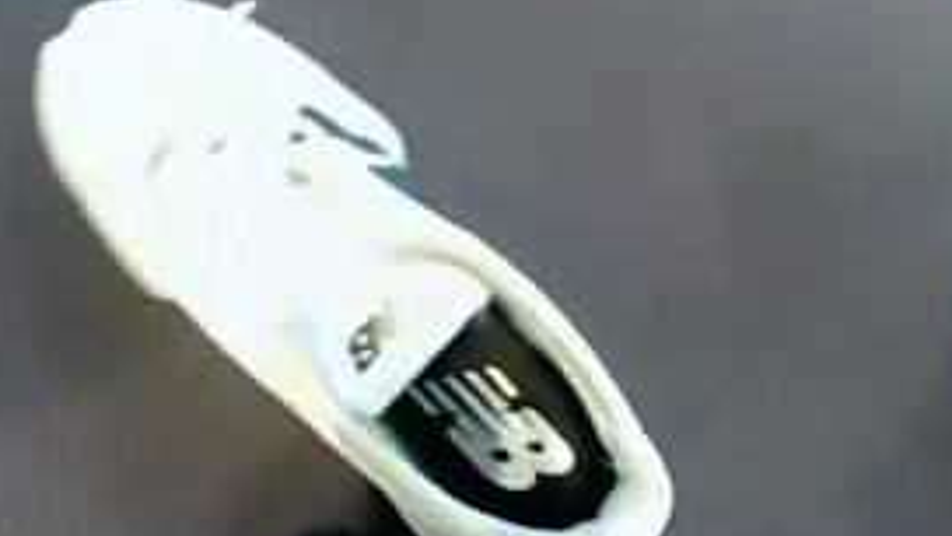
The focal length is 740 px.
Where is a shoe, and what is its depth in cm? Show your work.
Pixel: (225, 166)
Edges: (266, 385), (426, 209)
Apparent size = sqrt((426 - 266)**2 + (385 - 209)**2) = 238 px
True size ~ 6.9 cm
Depth = focal length * true size / apparent size = 740 * 6.9 / 238 = 21.5 cm
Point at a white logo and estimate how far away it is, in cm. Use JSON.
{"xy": [505, 439], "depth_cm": 26.0}
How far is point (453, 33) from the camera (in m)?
0.304
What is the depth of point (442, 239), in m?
0.208
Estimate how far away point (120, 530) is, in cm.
28.4
